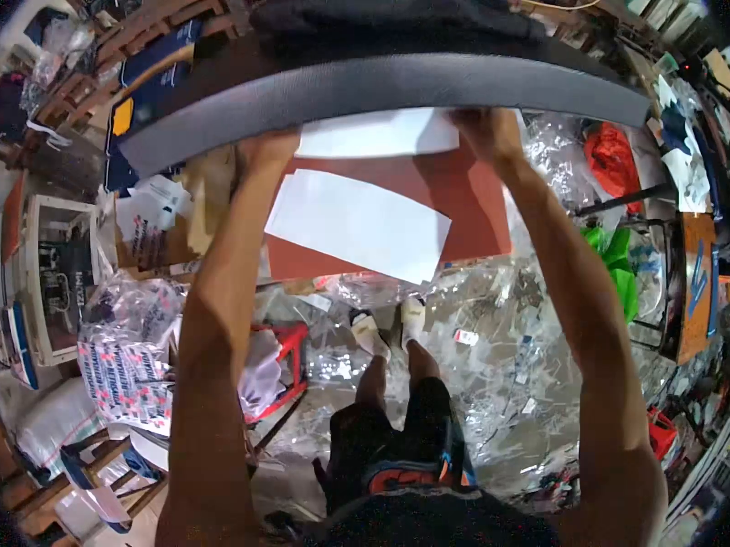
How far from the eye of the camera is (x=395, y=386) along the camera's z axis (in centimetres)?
124.1

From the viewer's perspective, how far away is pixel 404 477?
0.41 metres

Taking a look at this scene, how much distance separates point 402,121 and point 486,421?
4.797 ft

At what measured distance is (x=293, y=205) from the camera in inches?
16.06

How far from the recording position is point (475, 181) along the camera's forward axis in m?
0.41

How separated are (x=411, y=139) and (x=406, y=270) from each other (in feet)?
0.66

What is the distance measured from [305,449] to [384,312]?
2.955ft

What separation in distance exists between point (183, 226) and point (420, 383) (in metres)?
0.84

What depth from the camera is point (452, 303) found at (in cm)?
122.2

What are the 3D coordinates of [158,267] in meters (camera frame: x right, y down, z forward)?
(-0.700, -0.015, 0.760)

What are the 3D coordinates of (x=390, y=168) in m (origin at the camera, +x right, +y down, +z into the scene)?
(0.041, -0.166, 0.420)

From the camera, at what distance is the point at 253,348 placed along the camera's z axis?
2.996ft

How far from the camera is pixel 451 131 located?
0.38m

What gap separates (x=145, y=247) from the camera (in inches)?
28.34

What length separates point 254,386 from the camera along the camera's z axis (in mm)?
801

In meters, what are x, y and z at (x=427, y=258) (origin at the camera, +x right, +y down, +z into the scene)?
(0.093, -0.022, 0.409)
